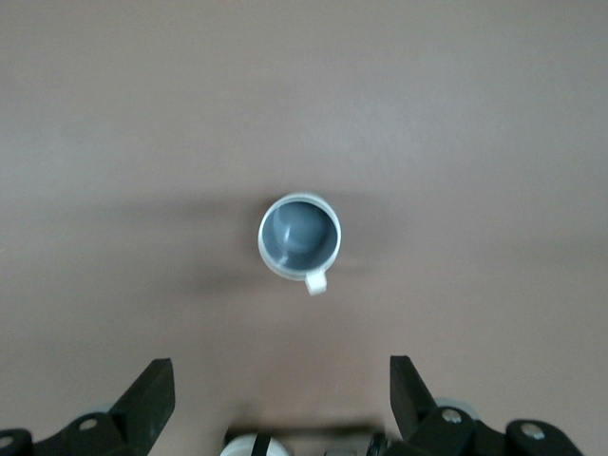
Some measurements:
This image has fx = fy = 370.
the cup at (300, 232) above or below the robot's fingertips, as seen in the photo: above
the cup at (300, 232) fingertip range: 11 inches
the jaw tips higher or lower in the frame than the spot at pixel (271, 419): higher
